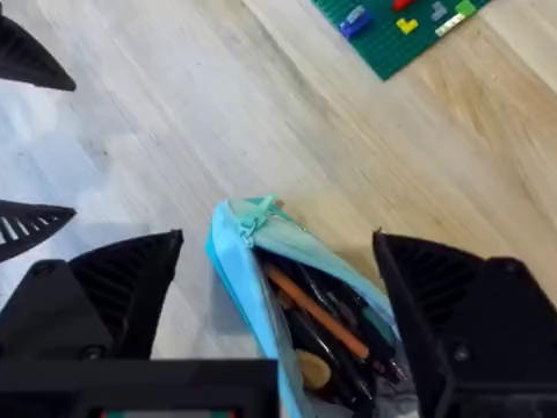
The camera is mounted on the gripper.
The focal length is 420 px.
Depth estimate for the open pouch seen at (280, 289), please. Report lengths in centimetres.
around 35.7 centimetres
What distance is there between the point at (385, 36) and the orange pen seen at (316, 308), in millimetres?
around 279 millimetres
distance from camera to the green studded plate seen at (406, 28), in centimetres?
around 42.8 centimetres
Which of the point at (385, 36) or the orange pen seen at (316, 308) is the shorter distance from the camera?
the orange pen seen at (316, 308)
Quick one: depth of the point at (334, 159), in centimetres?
around 41.9 centimetres
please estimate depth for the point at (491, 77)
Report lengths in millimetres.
around 422 millimetres
